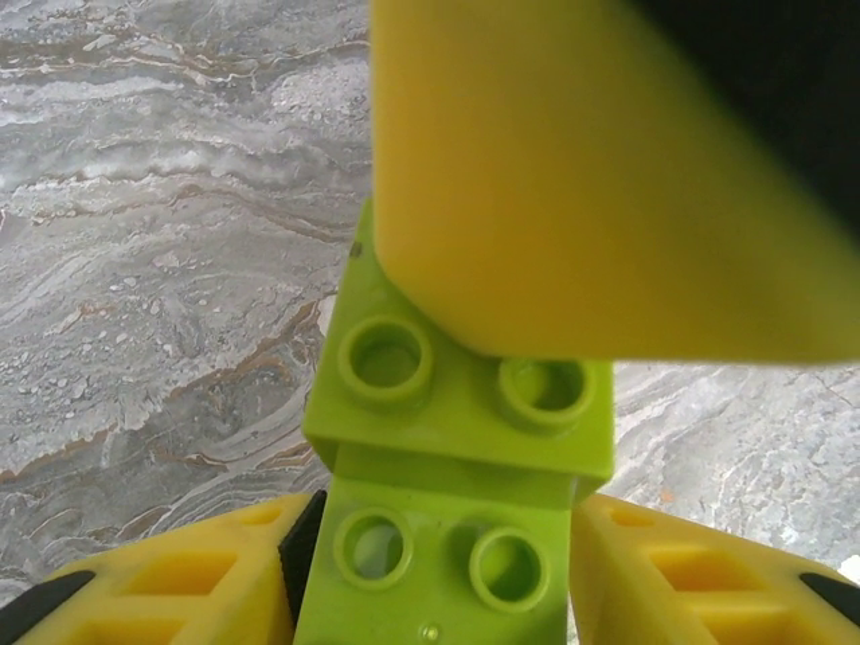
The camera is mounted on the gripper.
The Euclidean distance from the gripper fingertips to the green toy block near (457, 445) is 41 mm.
